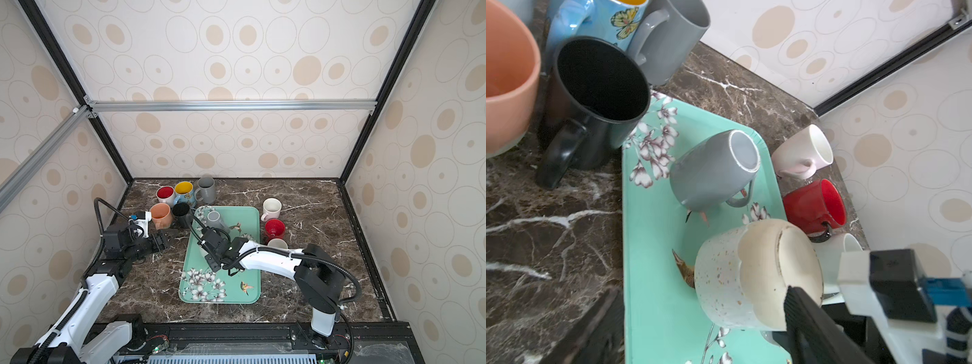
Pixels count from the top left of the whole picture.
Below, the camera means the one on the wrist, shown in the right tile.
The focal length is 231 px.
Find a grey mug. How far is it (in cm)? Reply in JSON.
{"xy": [709, 174], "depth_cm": 26.2}
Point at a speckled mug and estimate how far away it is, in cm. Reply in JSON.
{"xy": [734, 276], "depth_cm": 19.7}
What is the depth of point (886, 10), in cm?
57.3
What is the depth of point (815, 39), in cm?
61.8
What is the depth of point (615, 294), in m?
0.088
